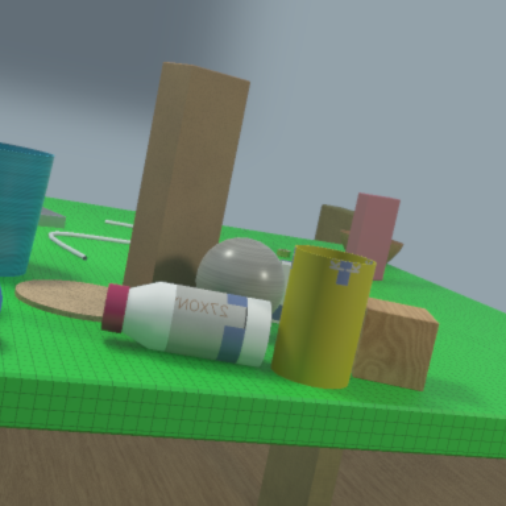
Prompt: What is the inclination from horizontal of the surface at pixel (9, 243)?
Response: 85 degrees

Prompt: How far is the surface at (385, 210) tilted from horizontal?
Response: 90 degrees

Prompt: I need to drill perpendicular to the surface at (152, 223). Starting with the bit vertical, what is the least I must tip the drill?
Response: 90 degrees

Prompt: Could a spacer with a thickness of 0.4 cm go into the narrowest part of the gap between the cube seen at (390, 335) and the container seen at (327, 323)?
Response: yep

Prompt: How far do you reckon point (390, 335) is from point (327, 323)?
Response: 6.3 cm

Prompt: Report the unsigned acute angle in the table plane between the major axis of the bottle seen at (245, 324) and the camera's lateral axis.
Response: 7 degrees

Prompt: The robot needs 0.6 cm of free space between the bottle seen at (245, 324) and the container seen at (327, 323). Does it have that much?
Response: yep

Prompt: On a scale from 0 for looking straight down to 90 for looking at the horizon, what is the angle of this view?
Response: 82 degrees

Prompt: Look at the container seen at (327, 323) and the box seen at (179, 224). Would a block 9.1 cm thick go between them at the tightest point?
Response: yep

